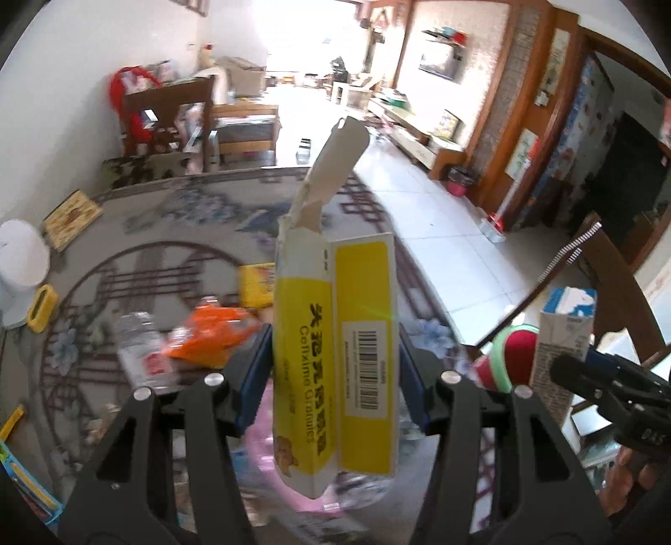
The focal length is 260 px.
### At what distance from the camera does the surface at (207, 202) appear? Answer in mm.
It's 476 millimetres away.

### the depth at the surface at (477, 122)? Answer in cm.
It's about 199.2 centimetres away.

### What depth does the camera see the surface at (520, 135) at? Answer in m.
Depth: 1.627 metres.

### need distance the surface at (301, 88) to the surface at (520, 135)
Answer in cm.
Around 483.9 centimetres.

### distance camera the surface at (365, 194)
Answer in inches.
It's about 22.4 inches away.

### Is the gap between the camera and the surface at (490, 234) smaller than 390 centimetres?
Yes.

